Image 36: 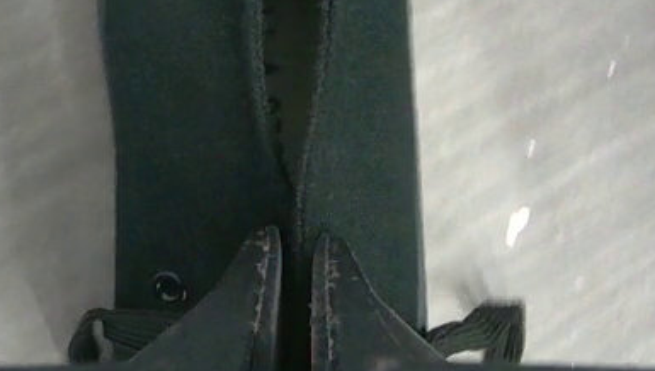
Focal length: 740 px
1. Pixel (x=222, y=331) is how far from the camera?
Around 93 millimetres.
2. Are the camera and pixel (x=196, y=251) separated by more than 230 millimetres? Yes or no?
no
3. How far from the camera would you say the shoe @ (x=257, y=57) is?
130 millimetres from the camera.
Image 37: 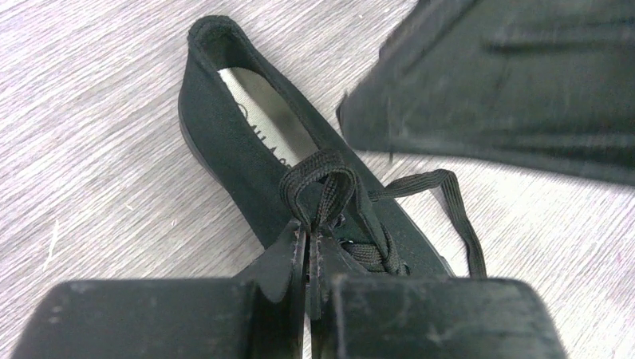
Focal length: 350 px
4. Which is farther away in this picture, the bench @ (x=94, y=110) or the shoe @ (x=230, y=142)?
Probably the bench.
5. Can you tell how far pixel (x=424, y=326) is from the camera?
It's 31 millimetres away.
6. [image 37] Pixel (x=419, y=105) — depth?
Estimated at 72 millimetres.
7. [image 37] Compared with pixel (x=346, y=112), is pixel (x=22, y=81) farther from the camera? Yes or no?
yes
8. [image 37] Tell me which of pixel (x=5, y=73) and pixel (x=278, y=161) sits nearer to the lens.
Looks like pixel (x=278, y=161).
